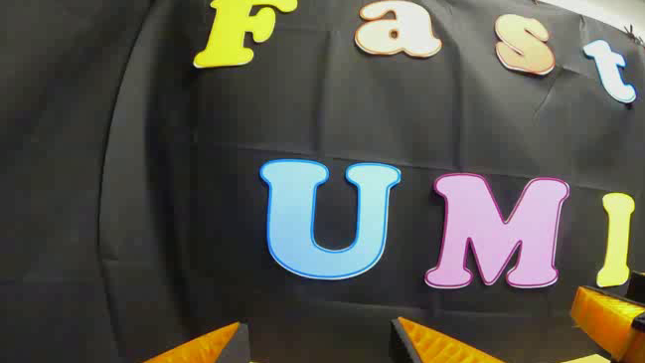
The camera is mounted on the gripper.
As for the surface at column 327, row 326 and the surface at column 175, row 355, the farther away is the surface at column 327, row 326.
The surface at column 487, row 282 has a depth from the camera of 69.7 cm.
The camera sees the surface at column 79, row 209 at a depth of 64.1 cm.
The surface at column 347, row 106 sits 78.9 cm from the camera.
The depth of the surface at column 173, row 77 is 82.4 cm.
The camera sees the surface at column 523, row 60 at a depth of 79.5 cm.
